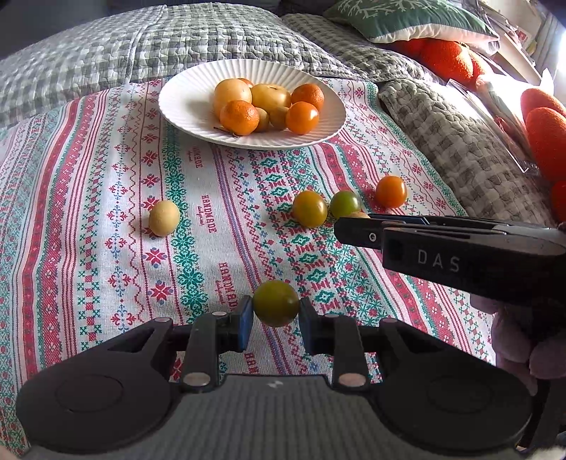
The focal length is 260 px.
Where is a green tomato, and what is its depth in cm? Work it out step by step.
Position in the image: (276, 303)
Edge pixels: (273, 280), (279, 327)
Apparent size = √((279 − 273)² + (327 − 280)²) = 47 px
Real size ≈ 2.7 cm
Depth = focal length × real size ÷ apparent size = 260 × 2.7 ÷ 47 = 14.9 cm
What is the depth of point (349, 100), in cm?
35.8
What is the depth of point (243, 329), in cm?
11.0
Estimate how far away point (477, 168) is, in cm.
27.2
